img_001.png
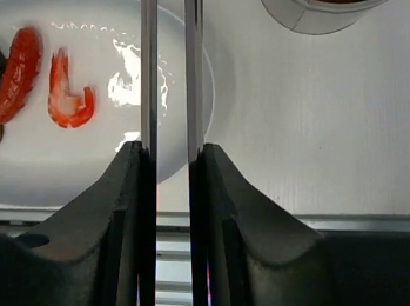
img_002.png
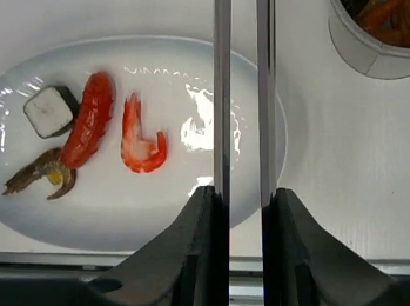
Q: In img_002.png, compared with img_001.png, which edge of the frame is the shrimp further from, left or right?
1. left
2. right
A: 1.
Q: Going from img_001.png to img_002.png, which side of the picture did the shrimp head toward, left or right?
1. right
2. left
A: 1.
